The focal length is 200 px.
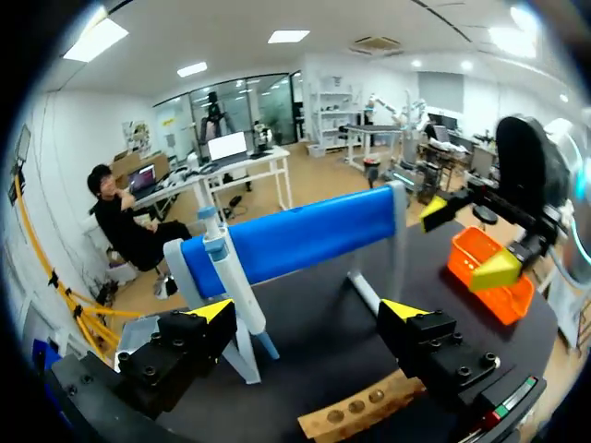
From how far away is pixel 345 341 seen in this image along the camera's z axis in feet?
1.085

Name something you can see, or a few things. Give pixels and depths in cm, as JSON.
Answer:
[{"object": "blue barrier", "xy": [296, 241], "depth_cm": 21.3}, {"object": "pipette", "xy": [222, 276], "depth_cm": 16.4}]

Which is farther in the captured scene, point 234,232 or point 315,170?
point 315,170

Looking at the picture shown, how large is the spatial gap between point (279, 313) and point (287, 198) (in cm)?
225.6

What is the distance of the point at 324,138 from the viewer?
4104 millimetres

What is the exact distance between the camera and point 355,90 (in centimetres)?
378.3

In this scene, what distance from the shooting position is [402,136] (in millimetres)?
2310

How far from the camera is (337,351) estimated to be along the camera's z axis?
31.5cm

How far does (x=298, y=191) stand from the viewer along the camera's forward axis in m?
2.697

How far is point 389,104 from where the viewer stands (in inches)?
81.13

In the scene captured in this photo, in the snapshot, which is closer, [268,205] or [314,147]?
[268,205]

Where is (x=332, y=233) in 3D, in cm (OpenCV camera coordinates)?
(3.2, 0.3, 22.3)

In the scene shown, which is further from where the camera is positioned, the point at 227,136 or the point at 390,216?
the point at 227,136

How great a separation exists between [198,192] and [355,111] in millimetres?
4267

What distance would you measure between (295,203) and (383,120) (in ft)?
13.147

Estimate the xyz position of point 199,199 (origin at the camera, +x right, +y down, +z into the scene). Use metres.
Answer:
(-0.920, -0.271, 1.513)

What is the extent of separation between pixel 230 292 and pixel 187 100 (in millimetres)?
5895

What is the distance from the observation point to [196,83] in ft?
11.477
